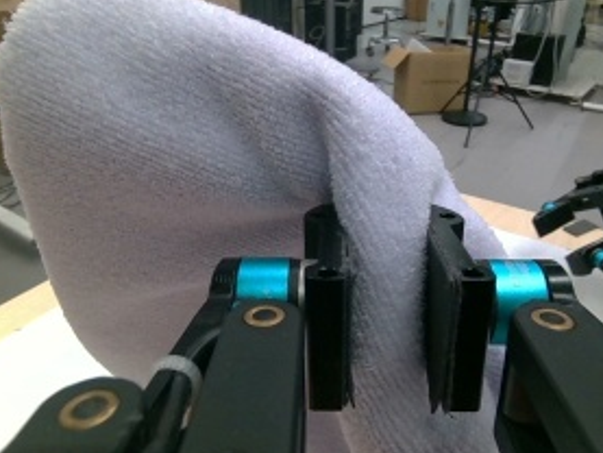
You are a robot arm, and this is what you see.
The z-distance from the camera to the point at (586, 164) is 217.9 centimeters.
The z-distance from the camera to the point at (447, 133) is 256.2 centimeters.
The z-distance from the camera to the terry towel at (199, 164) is 9.3 centimeters.
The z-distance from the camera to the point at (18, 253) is 168.6 centimeters.
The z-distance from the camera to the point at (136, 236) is 10.2 centimeters.
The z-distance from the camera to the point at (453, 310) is 7.5 centimeters.
